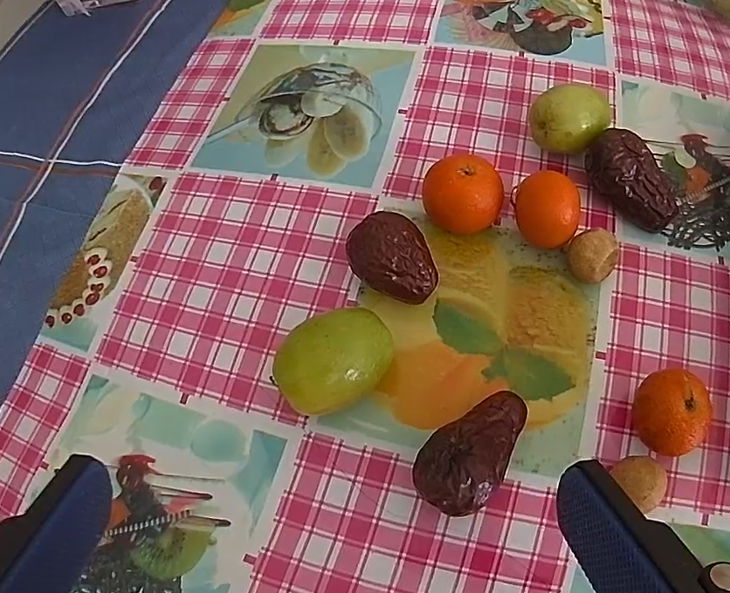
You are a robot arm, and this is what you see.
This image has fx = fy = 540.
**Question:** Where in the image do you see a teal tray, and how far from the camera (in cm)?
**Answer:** Not visible.

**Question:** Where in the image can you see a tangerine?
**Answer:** (672, 411)

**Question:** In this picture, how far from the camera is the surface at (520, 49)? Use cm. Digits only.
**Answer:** 30.9

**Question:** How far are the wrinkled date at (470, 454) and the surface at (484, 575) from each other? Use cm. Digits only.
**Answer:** 5.4

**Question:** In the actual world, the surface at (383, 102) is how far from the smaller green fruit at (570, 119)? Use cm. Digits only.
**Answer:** 11.3

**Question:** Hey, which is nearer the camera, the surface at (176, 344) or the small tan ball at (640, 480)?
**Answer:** small tan ball at (640, 480)

